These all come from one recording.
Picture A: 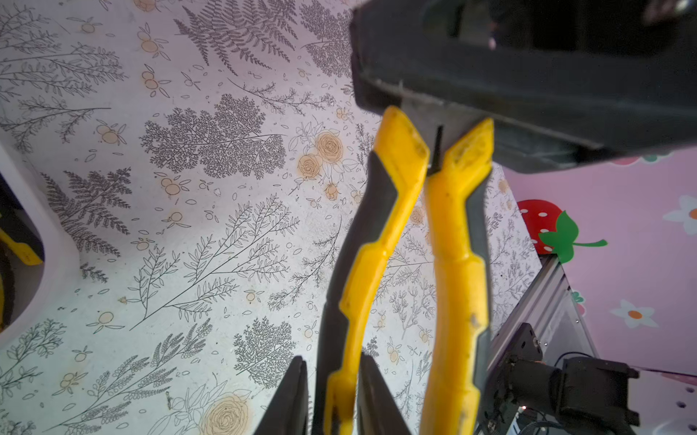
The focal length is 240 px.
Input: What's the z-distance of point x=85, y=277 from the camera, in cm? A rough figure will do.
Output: 18
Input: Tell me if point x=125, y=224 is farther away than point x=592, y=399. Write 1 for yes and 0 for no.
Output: 0
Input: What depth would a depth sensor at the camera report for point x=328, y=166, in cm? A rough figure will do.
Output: 29
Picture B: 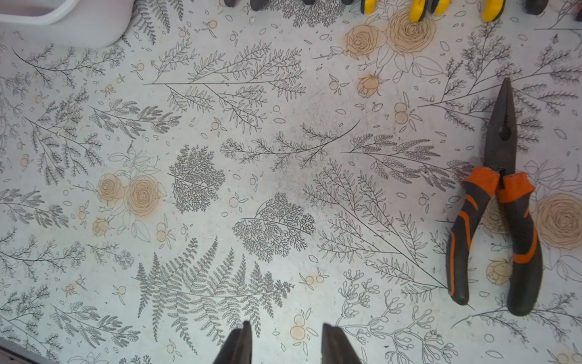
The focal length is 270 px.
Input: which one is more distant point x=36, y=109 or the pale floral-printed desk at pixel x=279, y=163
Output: point x=36, y=109
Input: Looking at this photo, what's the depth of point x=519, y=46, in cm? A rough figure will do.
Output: 23
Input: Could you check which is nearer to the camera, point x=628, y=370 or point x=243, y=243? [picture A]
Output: point x=243, y=243
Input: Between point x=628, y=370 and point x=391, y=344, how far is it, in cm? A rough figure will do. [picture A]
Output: 30
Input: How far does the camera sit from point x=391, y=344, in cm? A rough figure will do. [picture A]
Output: 29
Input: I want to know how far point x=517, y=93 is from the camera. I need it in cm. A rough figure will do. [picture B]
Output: 22
